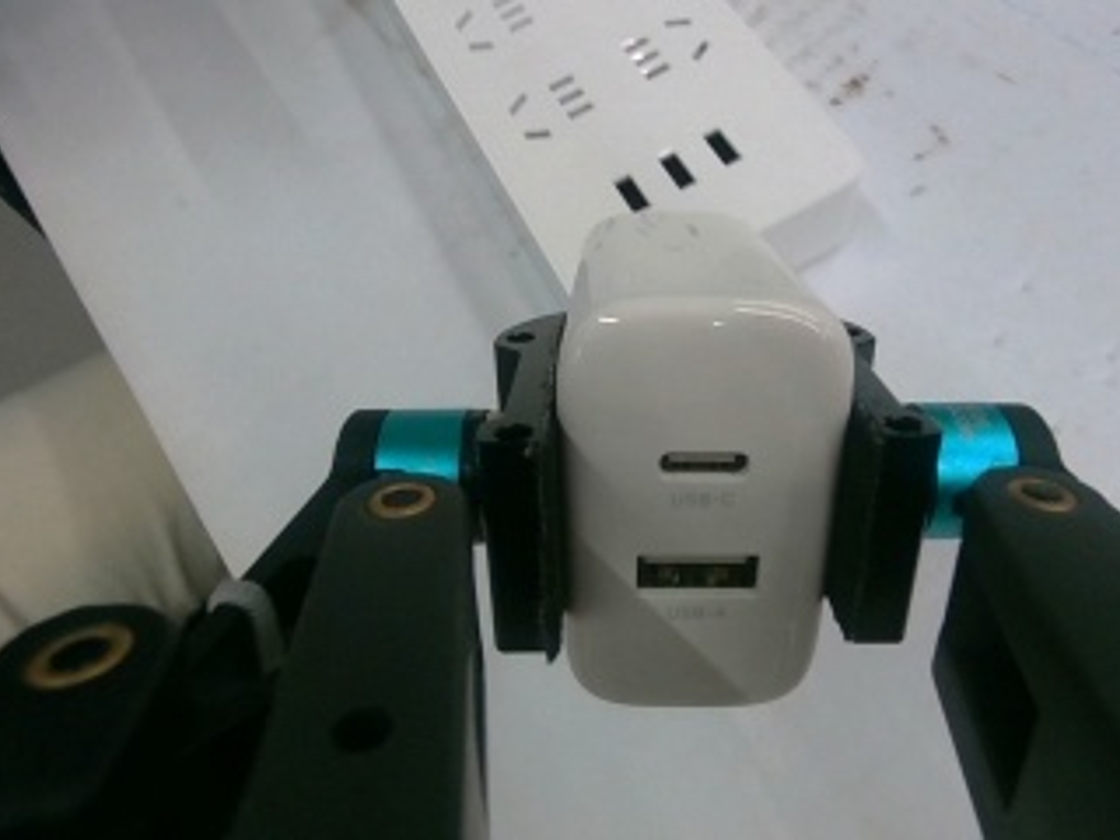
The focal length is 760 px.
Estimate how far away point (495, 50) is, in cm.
23.2
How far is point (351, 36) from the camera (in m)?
0.29
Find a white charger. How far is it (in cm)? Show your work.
Location: (705, 351)
Opposite edges: (565, 460), (838, 460)
Size in pixels = 838 - 565 = 273 px
True size: about 3.2 cm
Distance from the camera = focal length * true size / size in pixels = 760 * 3.2 / 273 = 8.9 cm
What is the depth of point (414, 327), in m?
0.23
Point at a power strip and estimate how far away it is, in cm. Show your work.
Location: (635, 110)
Opposite edges: (477, 143), (848, 143)
Size in pixels = 848 - 477 = 371 px
True size: about 10.4 cm
Distance from the camera = focal length * true size / size in pixels = 760 * 10.4 / 371 = 21.3 cm
